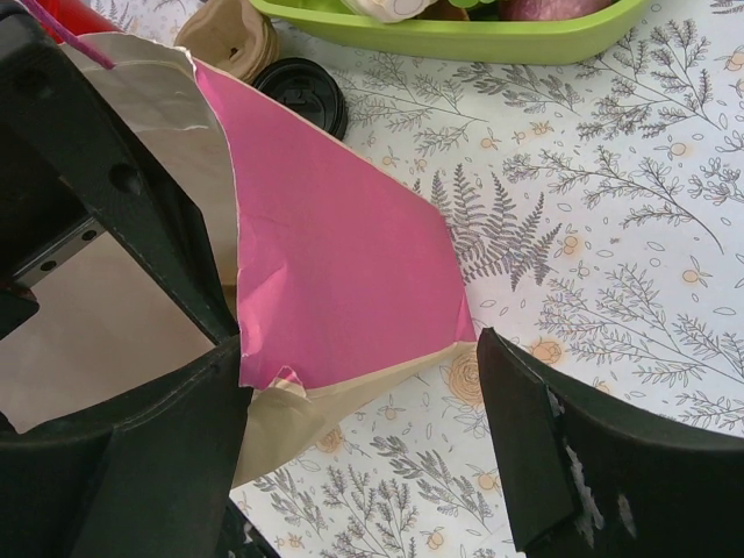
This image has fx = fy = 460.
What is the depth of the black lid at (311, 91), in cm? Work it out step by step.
Physical span ≈ 8.6 cm
Opposite edges: (268, 65), (347, 113)
Span in the image = √((347 - 268)² + (113 - 65)²) = 92 px
Depth = focal length · physical span / span in the image = 460 · 8.6 / 92 = 43.0 cm
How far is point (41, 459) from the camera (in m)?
0.053
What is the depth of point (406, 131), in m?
0.406
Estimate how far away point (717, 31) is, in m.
0.315
